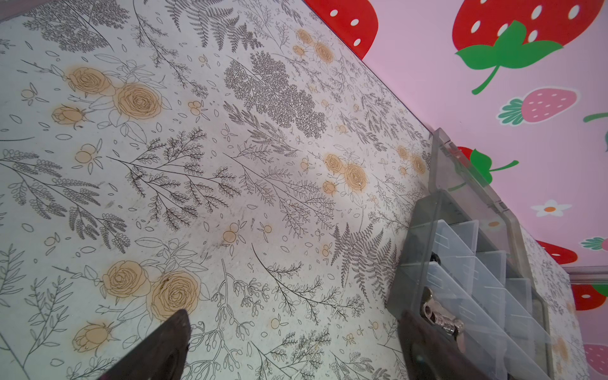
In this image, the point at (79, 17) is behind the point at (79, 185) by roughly 3.6 cm.
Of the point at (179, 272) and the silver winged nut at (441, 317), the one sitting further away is the silver winged nut at (441, 317).
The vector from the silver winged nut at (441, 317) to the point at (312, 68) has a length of 40.2 cm.
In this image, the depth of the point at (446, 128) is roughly 48.5 cm.
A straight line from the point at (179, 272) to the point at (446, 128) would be 57.6 cm long.
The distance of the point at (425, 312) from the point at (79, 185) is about 41.0 cm.
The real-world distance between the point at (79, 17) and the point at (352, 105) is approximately 35.4 cm.
